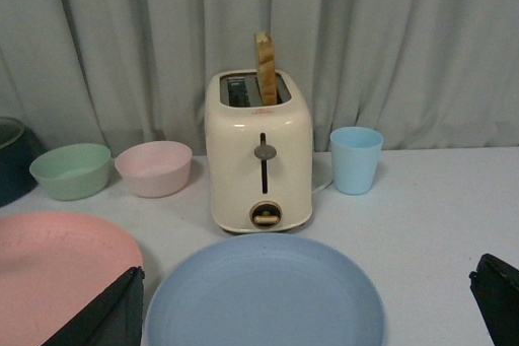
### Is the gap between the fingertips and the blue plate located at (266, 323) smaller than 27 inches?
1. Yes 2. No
1.

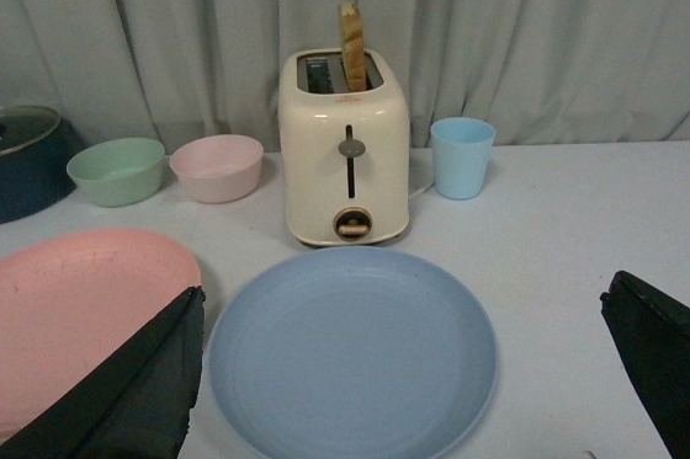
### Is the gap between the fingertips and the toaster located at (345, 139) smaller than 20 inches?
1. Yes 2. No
1.

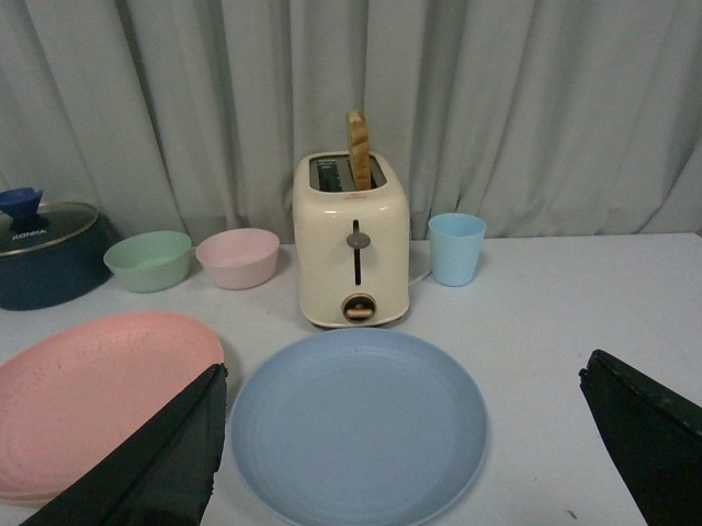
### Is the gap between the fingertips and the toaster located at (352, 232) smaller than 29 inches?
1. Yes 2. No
1.

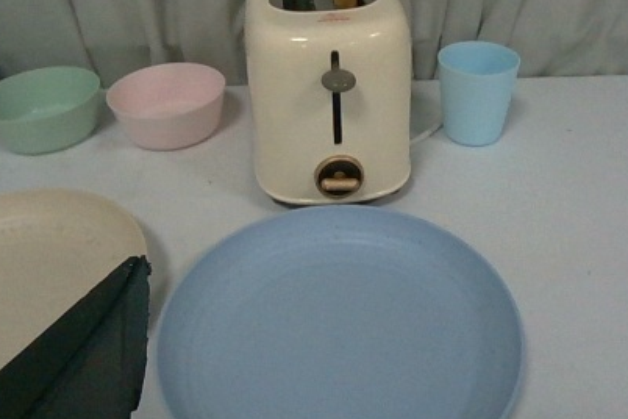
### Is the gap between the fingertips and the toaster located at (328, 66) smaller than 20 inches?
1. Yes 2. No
1.

